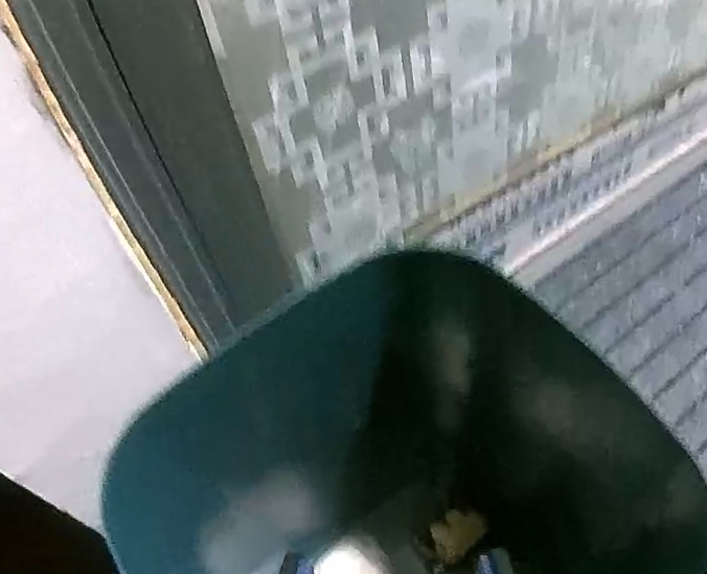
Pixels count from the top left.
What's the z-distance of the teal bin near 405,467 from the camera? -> ~49.4 cm
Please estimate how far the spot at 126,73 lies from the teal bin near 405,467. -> ~36.1 cm
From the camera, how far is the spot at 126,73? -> ~27.0 cm
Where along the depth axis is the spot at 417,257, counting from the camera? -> ~32.3 cm
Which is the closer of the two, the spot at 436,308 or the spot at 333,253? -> the spot at 436,308
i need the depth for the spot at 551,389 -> ~31.1 cm
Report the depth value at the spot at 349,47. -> ~35.5 cm
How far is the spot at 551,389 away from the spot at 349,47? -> ~22.1 cm
